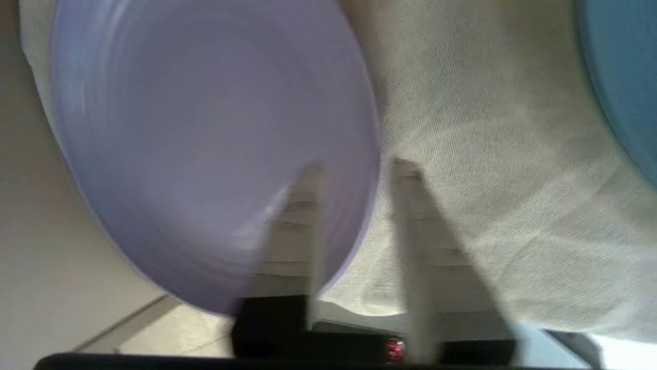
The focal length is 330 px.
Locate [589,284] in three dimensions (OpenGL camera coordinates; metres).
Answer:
(0.099, -0.037, -0.125)

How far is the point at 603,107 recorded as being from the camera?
0.288 ft

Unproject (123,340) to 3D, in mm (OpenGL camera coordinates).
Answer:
(-163, -121, -256)

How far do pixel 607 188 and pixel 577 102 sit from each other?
0.109 feet

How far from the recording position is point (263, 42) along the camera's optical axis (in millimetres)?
148

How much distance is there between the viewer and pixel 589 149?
103 mm

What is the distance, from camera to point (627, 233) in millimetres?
111

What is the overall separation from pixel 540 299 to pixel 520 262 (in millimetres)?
20

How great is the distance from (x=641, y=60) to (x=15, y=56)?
1.024 ft

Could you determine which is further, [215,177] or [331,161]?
[215,177]

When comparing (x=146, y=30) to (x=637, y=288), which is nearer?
(x=637, y=288)

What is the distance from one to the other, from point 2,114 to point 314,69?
20.9 cm

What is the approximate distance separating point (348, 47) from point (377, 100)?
0.023 metres

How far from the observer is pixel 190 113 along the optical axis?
0.181m

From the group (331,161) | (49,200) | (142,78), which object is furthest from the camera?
(49,200)

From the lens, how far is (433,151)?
4.94 inches

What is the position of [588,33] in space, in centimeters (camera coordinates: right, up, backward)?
(6.5, 3.9, -8.3)

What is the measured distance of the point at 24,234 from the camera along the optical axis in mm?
210

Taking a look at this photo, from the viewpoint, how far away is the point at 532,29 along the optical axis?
0.096 meters

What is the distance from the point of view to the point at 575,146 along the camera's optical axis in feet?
0.342

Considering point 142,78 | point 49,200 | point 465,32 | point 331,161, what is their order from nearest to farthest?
point 465,32
point 331,161
point 142,78
point 49,200

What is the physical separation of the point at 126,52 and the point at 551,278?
0.231 m

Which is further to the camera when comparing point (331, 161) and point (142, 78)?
point (142, 78)
